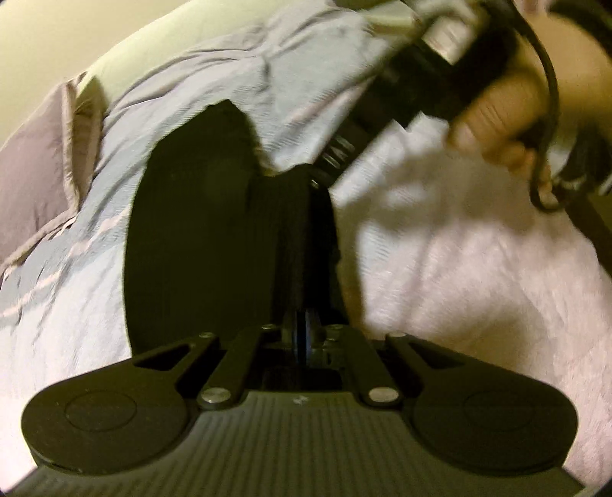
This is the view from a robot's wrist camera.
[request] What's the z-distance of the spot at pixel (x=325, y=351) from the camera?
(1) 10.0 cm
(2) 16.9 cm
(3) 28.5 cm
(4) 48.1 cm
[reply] (1) 10.0 cm
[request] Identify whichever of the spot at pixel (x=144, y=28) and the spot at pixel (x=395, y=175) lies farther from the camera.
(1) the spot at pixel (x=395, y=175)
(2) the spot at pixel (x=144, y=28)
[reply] (2) the spot at pixel (x=144, y=28)
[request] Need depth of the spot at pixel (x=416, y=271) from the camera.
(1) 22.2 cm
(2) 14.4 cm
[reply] (1) 22.2 cm
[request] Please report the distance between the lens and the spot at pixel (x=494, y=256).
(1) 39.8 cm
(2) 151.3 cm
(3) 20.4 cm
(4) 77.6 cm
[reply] (3) 20.4 cm
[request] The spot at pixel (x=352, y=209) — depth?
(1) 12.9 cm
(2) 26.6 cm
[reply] (2) 26.6 cm
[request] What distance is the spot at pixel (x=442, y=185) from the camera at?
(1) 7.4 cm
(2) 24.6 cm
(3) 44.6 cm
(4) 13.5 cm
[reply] (2) 24.6 cm
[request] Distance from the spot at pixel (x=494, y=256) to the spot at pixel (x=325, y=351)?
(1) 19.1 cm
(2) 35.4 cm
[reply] (1) 19.1 cm
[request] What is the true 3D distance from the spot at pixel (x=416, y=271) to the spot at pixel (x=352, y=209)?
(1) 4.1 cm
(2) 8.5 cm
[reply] (2) 8.5 cm
